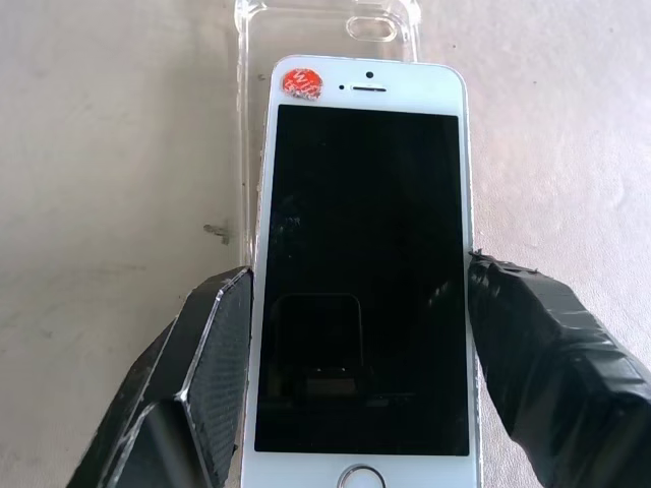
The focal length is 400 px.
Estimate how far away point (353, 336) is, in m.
0.09
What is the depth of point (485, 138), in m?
0.13
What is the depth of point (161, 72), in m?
0.12
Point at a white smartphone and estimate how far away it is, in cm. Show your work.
Pixel: (362, 388)
Endpoints: (254, 271), (466, 271)
Apparent size = 466 − 254 = 212 px
Real size ≈ 5.2 cm
Depth = focal length × real size ÷ apparent size = 400 × 5.2 ÷ 212 = 9.8 cm
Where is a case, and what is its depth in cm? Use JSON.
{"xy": [378, 29], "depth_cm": 13.4}
